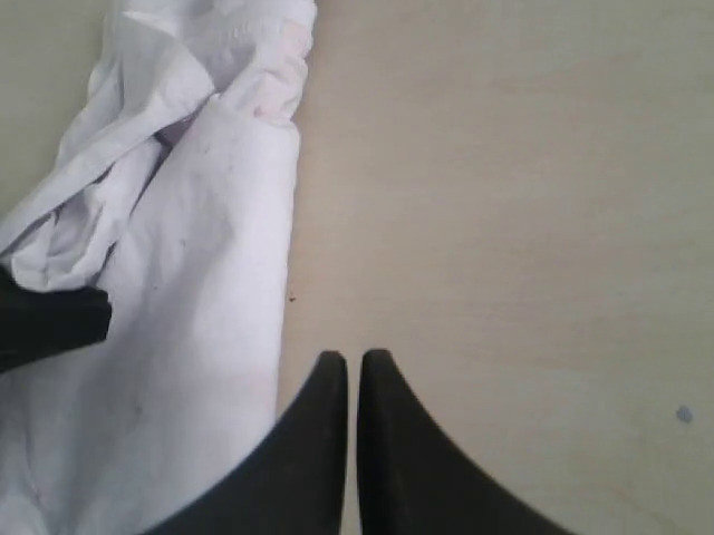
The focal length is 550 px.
I need the actual distance from the point at (x=351, y=175) to the point at (x=489, y=488), not the on-screen one. Answer: 7.9 inches
Which object has the greater depth, the point at (x=489, y=488) or the point at (x=351, y=175)? Answer: the point at (x=351, y=175)
What's the z-distance of the point at (x=542, y=420) from the camera? Answer: 7.5 inches
Is the point at (x=271, y=107) nearer to the point the photo was taken from than the point at (x=551, y=161)? Reply YES or NO. Answer: NO
Give the depth of the point at (x=310, y=479) relative to the camera. Answer: 2.8 inches
